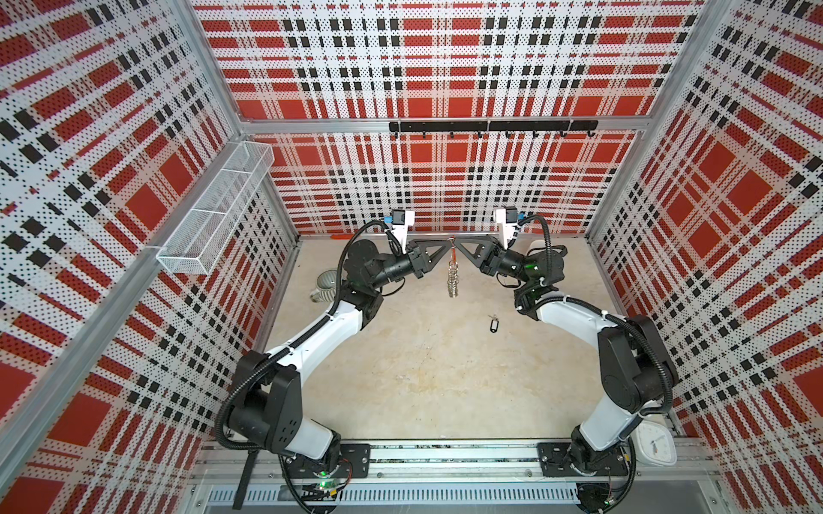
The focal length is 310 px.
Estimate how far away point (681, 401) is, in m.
0.838
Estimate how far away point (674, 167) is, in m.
0.863
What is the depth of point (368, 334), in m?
0.979
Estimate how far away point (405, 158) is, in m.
1.038
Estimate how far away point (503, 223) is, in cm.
66.5
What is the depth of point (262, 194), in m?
1.078
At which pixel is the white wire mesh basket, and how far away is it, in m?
(221, 205), 0.790 m
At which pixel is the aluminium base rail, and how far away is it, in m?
(655, 460), 0.720 m
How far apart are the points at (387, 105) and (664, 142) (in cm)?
80.0
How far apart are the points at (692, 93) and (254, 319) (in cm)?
140.6
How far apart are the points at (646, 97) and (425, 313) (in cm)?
89.5
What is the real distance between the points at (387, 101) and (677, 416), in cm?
118.1
